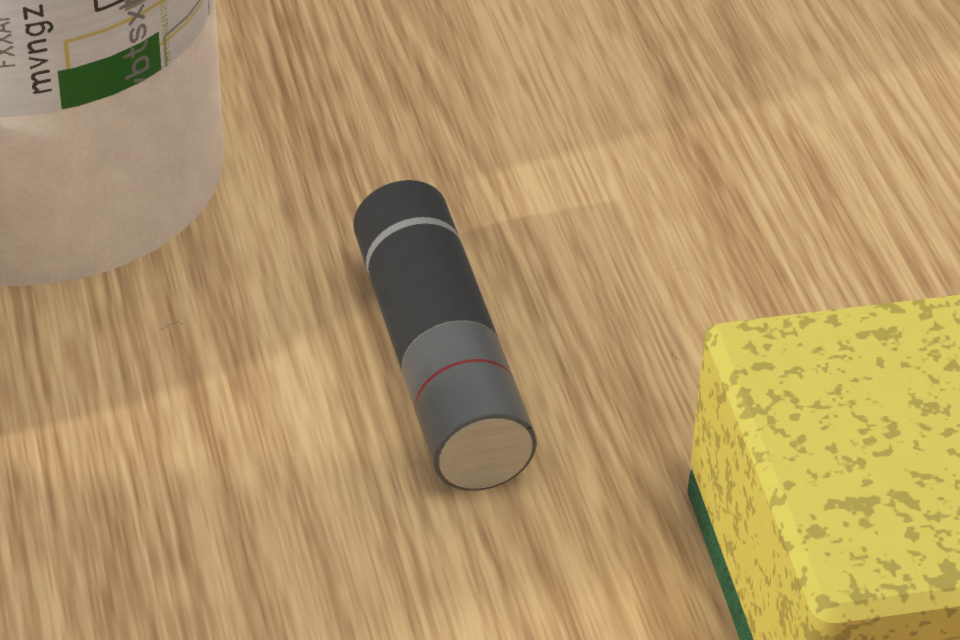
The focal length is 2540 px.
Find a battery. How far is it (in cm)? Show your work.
Location: (443, 337)
Opposite edges: (395, 351), (490, 318)
Size in pixels = √((490 − 395)² + (351 − 318)²) = 101 px
Physical size ≈ 1.8 cm
Depth = focal length × physical size ÷ size in pixels = 2540 × 1.8 ÷ 101 = 45.3 cm
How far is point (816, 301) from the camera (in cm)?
48.0
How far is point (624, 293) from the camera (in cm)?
48.1
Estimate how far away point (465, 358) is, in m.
0.439
